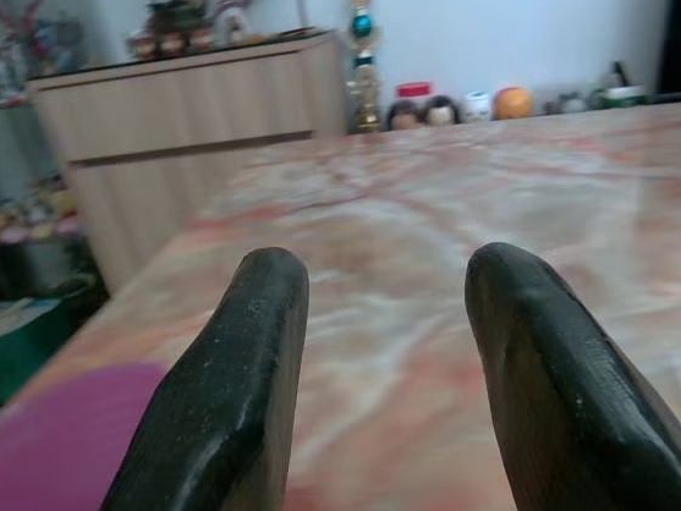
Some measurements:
How far is the point at (412, 476) from me, looking through this camera?
(1) 5 cm (2) 3 cm (3) 11 cm (4) 22 cm
(4) 22 cm
What's the straight distance from the point at (412, 476) over to the point at (533, 367)?
(1) 18 cm (2) 13 cm (3) 25 cm (4) 9 cm
(1) 18 cm
Is the point at (641, 311) located more distant from the camera compared to the point at (219, 375)?
(1) No (2) Yes
(2) Yes
